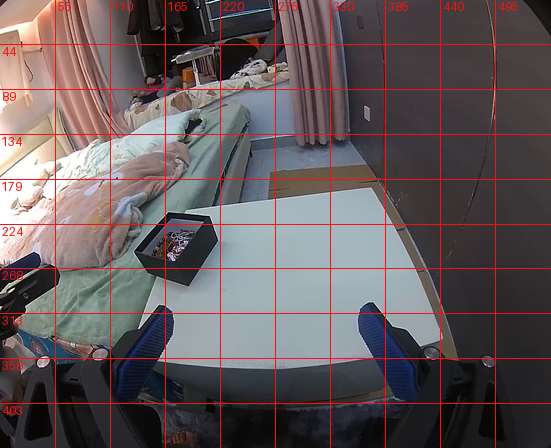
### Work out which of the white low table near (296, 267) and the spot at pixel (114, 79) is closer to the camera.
The white low table near (296, 267).

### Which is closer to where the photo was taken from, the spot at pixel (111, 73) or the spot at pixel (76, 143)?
The spot at pixel (111, 73).

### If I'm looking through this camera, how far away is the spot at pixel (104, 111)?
153cm.

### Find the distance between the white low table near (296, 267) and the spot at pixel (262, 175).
131cm.

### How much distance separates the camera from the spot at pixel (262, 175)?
161cm.

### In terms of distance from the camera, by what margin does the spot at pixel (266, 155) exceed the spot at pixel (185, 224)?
143cm.

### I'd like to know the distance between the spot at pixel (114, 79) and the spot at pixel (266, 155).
176cm.

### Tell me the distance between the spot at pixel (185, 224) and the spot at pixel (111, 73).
229cm.

